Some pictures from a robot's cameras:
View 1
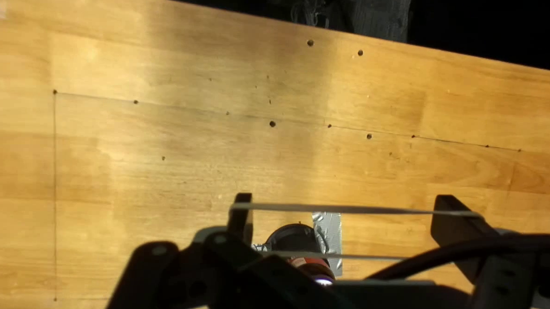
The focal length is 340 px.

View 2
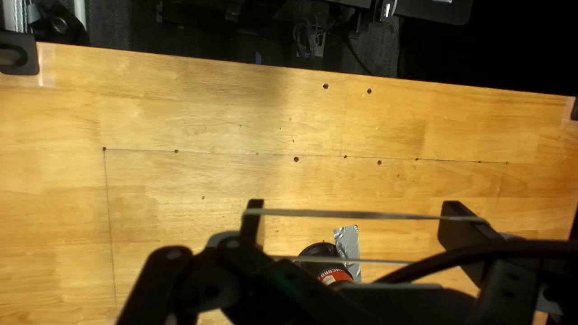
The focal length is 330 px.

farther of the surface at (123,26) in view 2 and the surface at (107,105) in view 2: the surface at (123,26) in view 2
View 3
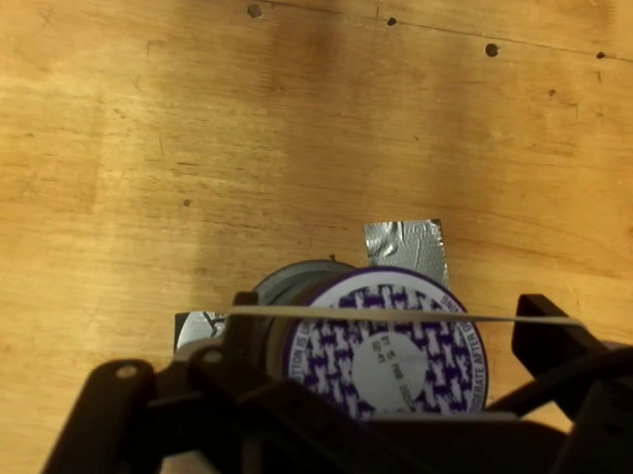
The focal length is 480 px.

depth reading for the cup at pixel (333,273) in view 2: 55.4 cm
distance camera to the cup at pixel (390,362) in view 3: 14.2 cm
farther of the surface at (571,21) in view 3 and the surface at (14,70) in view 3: the surface at (571,21) in view 3
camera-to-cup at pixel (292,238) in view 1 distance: 53.1 cm
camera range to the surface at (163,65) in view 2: 49.1 cm
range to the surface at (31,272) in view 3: 26.4 cm
